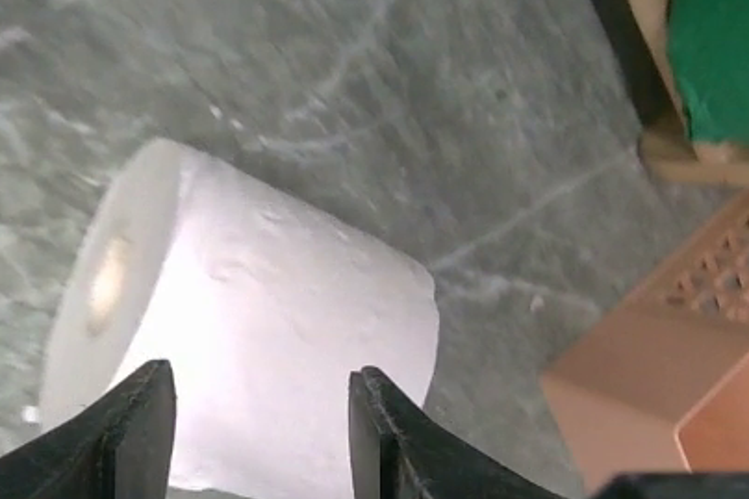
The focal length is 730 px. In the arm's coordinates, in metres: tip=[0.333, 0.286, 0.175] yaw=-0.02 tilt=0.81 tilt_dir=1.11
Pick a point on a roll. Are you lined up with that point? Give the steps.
Roll: pixel (208, 273)
Spot straight below the gripper: (190, 314)
Gap right in the picture ≈ 0.005 m
Gap up in the picture ≈ 0.011 m
Picture right, in the arm's axes = (cos(yaw), sin(yaw)) = (cos(-0.02), sin(-0.02)) = (1.000, -0.020)
Picture up, in the arm's axes = (-sin(yaw), cos(yaw)) = (0.020, 1.000)
Move = gap right × picture right + gap up × picture up = 0.005 × (1.000, -0.020) + 0.011 × (0.020, 1.000) = (0.005, 0.011) m
Goal = tip + move = (0.333, 0.286) + (0.005, 0.011) = (0.338, 0.297) m
Length of the move = √(0.005² + 0.011²) = 0.012 m
Lined up (within 0.02 m)? 0.012 < 0.02, so yes
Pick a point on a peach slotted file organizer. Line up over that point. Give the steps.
Peach slotted file organizer: pixel (731, 362)
Spot straight below the gripper: (190, 314)
Gap right in the picture ≈ 0.273 m
Gap up in the picture ≈ -0.050 m
Picture right, in the arm's axes = (cos(yaw), sin(yaw)) = (cos(-0.02), sin(-0.02)) = (1.000, -0.020)
Picture up, in the arm's axes = (-sin(yaw), cos(yaw)) = (0.020, 1.000)
Move = gap right × picture right + gap up × picture up = 0.273 × (1.000, -0.020) + (-0.050) × (0.020, 1.000) = (0.272, -0.055) m
Goal = tip + move = (0.333, 0.286) + (0.272, -0.055) = (0.605, 0.231) m
Length of the move = √(0.272² + (-0.055)²) = 0.278 m
Lined up before moving (within 0.02 m)? 0.278 ≥ 0.02, so no
